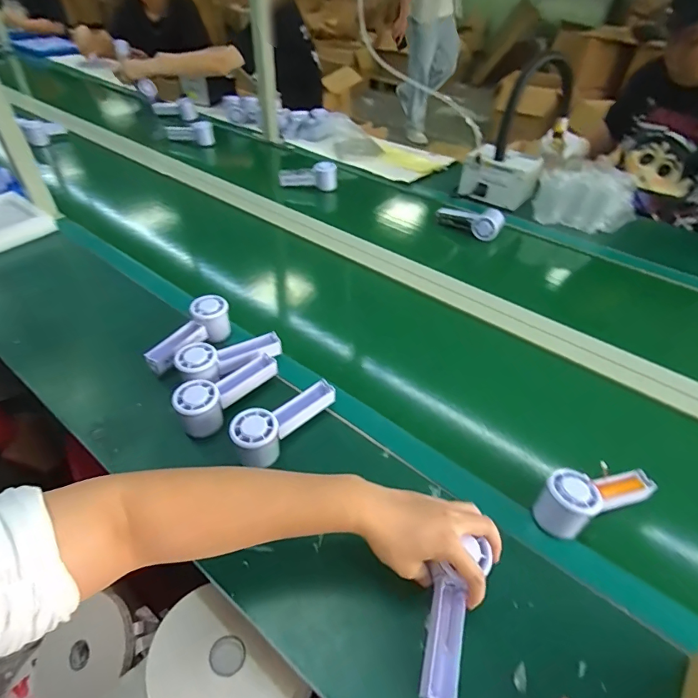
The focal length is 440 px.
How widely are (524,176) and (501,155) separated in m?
0.083

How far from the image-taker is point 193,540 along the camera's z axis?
1.291 feet

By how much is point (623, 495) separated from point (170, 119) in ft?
6.255

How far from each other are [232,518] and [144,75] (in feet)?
5.805

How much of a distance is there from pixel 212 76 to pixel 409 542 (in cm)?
183.0

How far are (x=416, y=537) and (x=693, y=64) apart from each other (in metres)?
1.321

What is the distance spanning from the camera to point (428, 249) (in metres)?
1.365

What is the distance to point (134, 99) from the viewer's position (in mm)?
2002

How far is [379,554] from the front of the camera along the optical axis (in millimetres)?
411

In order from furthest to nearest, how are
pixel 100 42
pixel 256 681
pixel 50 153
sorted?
pixel 100 42 > pixel 50 153 > pixel 256 681

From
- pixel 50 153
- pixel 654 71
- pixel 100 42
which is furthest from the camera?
pixel 100 42

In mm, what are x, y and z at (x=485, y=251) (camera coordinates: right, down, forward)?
(338, -241, 1088)

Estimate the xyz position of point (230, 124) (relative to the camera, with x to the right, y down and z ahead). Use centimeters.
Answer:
(-44.1, -83.5, 163.8)

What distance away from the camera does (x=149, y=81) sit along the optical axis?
1.637 meters

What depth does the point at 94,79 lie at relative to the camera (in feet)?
7.267

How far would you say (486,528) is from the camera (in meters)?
0.430

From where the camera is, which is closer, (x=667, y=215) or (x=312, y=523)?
(x=312, y=523)

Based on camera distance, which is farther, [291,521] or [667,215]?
[667,215]

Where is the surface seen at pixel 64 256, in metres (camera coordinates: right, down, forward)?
(-0.637, -0.207, 0.986)

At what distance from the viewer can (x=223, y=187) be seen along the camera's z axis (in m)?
1.220

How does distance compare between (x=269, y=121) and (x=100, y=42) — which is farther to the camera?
(x=100, y=42)

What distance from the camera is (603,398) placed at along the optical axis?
3.975 ft

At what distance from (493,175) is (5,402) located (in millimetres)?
1338
